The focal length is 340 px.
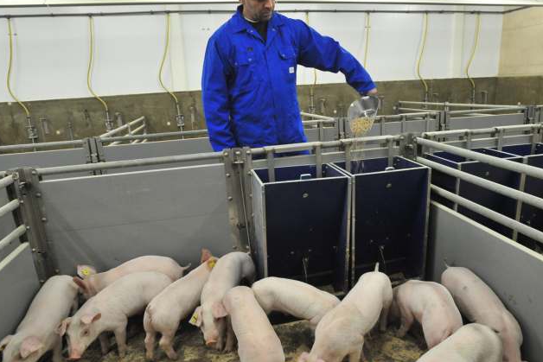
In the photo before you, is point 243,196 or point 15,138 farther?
point 15,138

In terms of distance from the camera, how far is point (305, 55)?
2.20 m

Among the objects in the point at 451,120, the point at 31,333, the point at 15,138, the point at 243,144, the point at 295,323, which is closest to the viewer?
the point at 31,333

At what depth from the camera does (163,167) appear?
12.0 feet

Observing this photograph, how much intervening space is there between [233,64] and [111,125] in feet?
13.6

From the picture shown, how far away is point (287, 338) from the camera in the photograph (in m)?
1.70

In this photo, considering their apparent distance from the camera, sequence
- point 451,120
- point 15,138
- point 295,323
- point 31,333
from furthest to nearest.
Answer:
point 15,138, point 451,120, point 295,323, point 31,333

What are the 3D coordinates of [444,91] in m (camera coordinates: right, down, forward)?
(3.29, -1.70, 6.33)

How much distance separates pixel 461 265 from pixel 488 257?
19cm

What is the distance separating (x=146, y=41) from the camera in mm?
5460

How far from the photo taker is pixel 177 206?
1.98 meters

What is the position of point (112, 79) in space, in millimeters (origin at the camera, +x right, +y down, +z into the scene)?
(-2481, -1606, 5521)

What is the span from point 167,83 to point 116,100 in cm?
83

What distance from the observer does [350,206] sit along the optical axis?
1701 mm

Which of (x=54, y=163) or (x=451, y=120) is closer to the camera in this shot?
(x=54, y=163)

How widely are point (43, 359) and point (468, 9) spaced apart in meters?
7.62

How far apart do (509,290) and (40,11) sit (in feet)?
21.2

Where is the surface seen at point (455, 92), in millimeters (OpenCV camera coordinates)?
(3518, -1701, 6374)

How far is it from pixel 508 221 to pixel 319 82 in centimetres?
500

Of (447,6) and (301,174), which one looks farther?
(447,6)

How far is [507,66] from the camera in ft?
20.4

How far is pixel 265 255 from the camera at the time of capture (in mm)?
1783

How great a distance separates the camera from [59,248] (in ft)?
6.29
